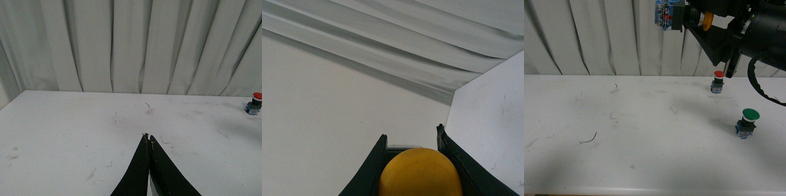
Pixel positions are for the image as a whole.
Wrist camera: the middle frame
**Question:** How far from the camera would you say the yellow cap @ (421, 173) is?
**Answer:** 66 mm

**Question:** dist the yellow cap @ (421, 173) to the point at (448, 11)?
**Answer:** 426 mm

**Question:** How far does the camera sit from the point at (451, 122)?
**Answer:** 799 mm

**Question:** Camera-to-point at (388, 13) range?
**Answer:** 457 mm

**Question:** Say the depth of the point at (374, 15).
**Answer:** 477 mm

